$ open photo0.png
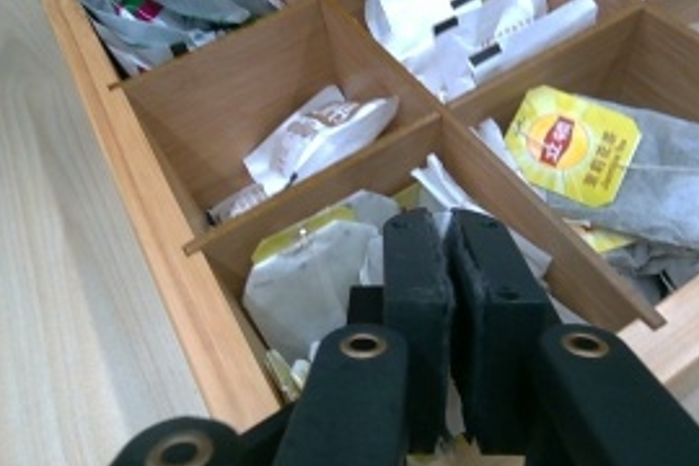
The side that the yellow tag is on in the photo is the right.
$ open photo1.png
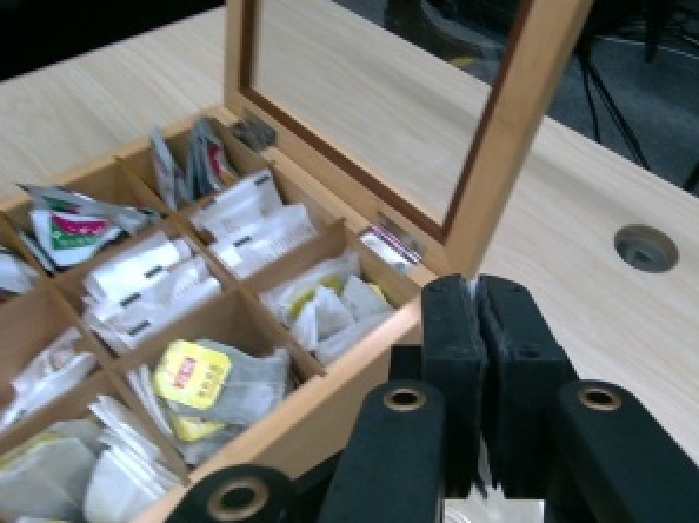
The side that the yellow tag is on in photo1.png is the left.
